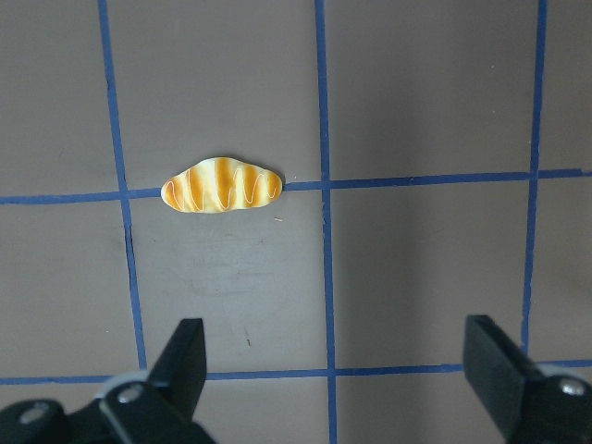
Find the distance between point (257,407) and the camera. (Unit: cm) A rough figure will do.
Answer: Around 55cm.
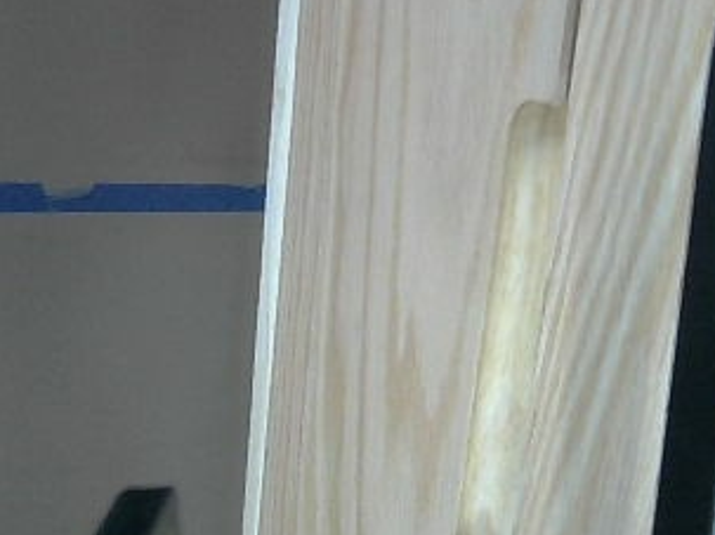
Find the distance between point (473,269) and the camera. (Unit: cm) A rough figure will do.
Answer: Around 27cm.
